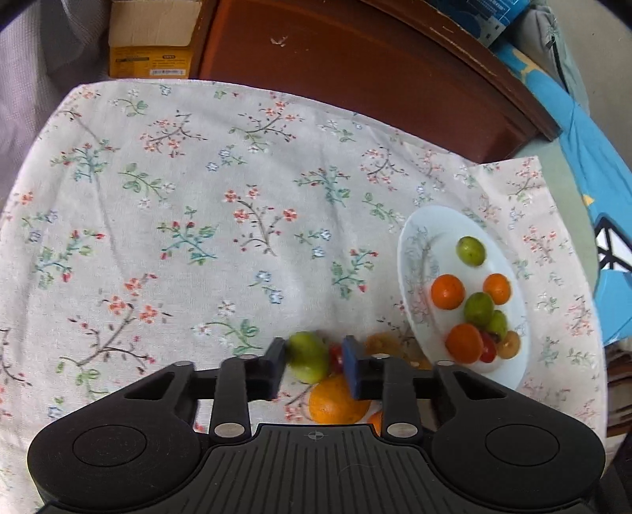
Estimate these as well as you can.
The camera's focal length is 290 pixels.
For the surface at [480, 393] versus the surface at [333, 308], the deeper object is the surface at [333, 308].
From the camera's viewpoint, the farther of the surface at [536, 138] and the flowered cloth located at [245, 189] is the surface at [536, 138].
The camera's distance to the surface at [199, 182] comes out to 7.8 inches.
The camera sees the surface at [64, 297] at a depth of 4.9 inches.
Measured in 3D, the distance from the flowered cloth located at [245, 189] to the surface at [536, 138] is 17.7 inches.
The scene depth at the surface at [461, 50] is 7.9 inches.
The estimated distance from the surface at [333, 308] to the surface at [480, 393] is 5.1 inches.
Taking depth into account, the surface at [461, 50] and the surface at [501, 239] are 10.2 inches apart.
